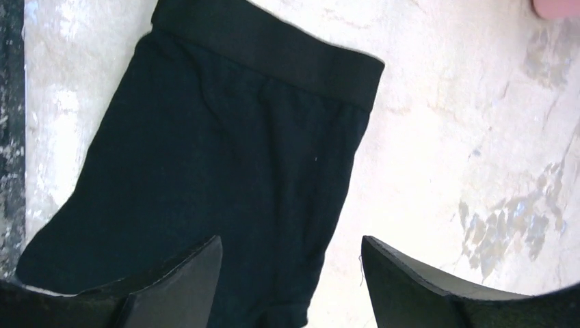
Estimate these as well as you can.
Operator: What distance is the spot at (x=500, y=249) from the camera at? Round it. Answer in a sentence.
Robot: The photo places the spot at (x=500, y=249) at a depth of 35 cm.
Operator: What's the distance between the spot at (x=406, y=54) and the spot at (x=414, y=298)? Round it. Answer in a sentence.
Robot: From the spot at (x=406, y=54) to the spot at (x=414, y=298) it is 22 cm.
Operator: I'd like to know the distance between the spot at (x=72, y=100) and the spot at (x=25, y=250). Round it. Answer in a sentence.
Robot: The 3D distance between the spot at (x=72, y=100) and the spot at (x=25, y=250) comes to 9 cm.
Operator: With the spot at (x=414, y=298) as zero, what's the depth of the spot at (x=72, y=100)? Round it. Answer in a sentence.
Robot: The spot at (x=72, y=100) is farther from the camera than the spot at (x=414, y=298) by 10 cm.
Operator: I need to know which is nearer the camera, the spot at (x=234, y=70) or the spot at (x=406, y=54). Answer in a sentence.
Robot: Looking at the spot at (x=234, y=70) and the spot at (x=406, y=54), the camera sits closer to the spot at (x=234, y=70).
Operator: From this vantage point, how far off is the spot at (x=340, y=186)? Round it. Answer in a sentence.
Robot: From where the picture was taken, the spot at (x=340, y=186) is about 25 cm away.
